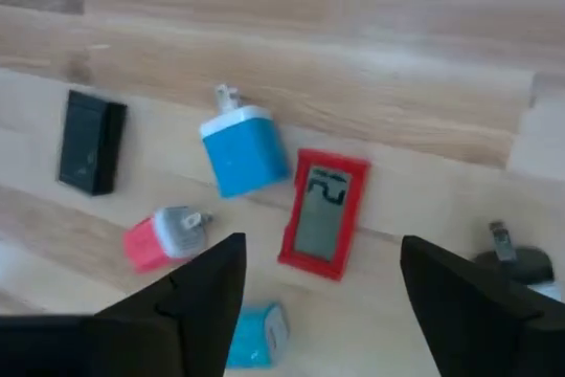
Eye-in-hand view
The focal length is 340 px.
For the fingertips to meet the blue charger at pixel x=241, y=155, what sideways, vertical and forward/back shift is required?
4cm left, 1cm up, 6cm forward.
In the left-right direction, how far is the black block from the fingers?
14cm left.
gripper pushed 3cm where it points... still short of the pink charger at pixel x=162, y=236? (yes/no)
Yes.
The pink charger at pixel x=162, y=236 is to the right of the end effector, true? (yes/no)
No.
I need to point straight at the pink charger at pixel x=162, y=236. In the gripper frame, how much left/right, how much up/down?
8cm left, 3cm down.
